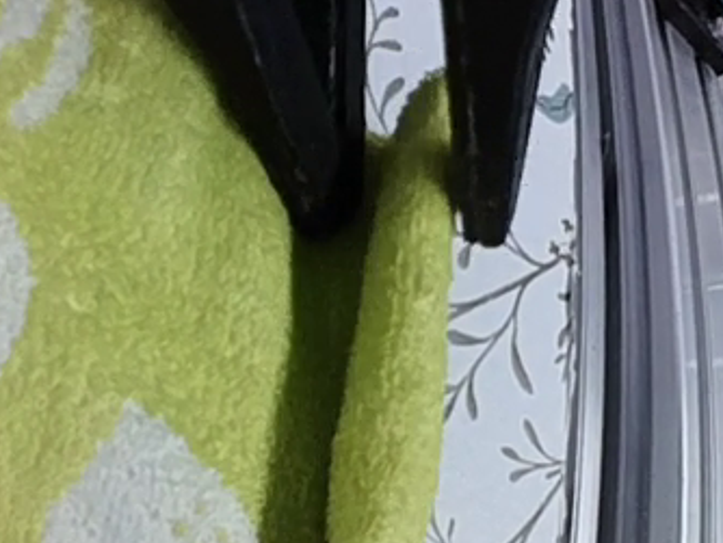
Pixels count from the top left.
The real-world distance between the surface at (654,286) and the surface at (436,232) is approximately 13.1 centimetres.
The image puts the surface at (399,154) at a depth of 11.1 centimetres.
Along the camera's viewing axis, the surface at (314,143) is 10.8 centimetres out.
Measured from the camera, the surface at (654,286) is 20.9 centimetres away.
Between the surface at (135,111) and the surface at (466,273), the one more in the foreground is the surface at (135,111).
The real-world distance between the surface at (135,111) and the surface at (399,154) is approximately 4.0 centimetres.
The z-distance from the camera to the surface at (319,254) is 11.3 centimetres.
